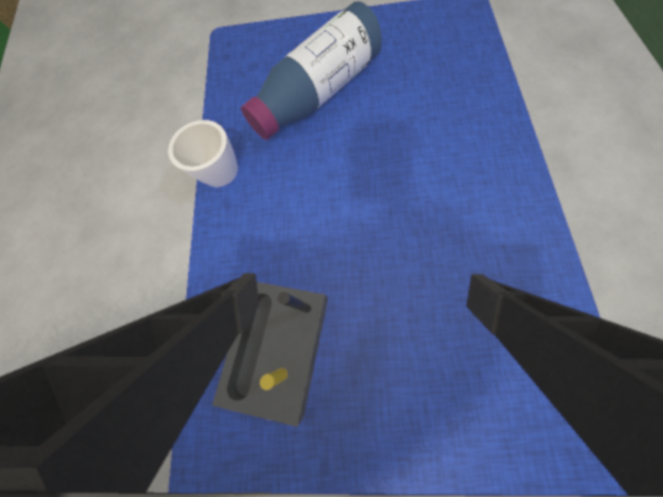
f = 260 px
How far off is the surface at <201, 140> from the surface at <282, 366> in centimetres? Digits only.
19.2
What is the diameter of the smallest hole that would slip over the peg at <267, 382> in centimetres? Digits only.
0.8
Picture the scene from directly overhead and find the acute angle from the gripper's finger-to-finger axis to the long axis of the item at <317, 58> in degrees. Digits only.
46
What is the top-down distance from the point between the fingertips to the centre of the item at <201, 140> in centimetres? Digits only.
17.1
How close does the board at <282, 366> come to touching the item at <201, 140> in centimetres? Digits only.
9.0
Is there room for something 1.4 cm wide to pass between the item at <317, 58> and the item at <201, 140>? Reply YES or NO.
YES
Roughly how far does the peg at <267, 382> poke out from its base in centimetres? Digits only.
2.6
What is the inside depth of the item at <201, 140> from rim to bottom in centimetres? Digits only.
3.1
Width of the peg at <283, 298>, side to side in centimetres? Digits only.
0.6
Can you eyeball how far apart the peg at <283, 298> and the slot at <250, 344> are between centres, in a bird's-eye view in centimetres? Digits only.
4.3
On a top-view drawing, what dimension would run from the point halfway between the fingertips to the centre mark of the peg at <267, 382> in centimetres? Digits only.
6.9
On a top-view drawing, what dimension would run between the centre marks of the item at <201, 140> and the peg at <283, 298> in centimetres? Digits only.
15.0
